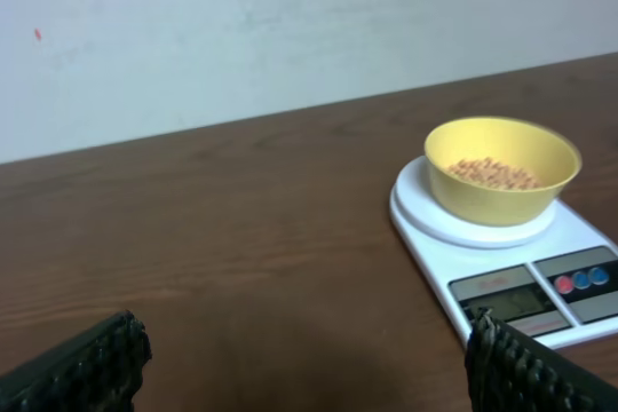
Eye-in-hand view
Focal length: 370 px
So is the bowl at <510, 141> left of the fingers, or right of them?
Right
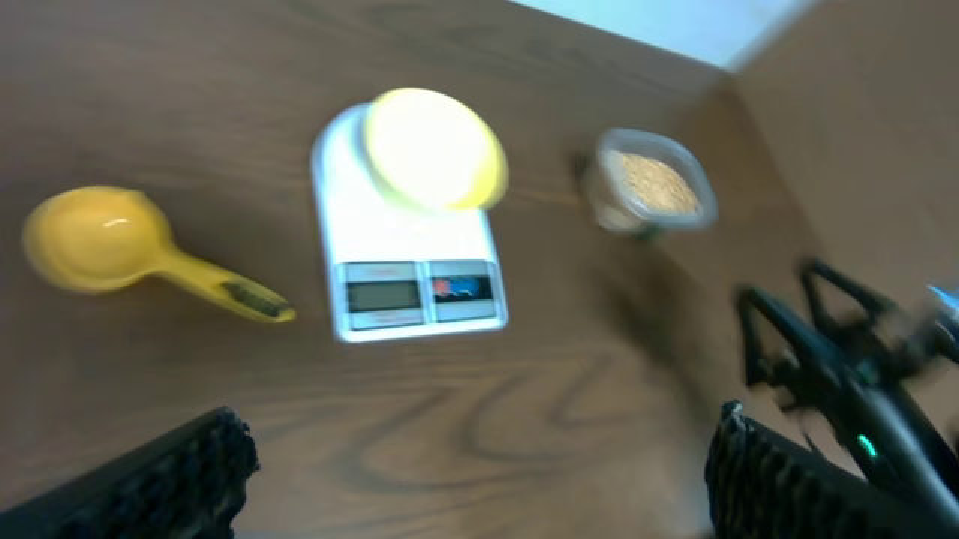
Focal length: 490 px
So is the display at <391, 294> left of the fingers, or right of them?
Left
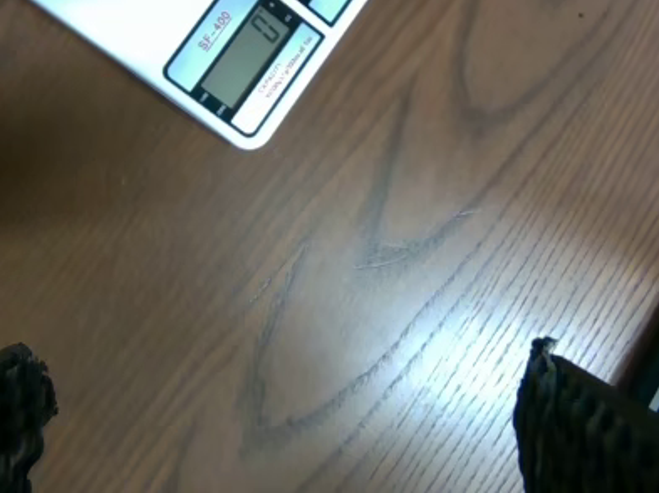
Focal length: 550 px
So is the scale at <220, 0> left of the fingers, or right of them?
Left
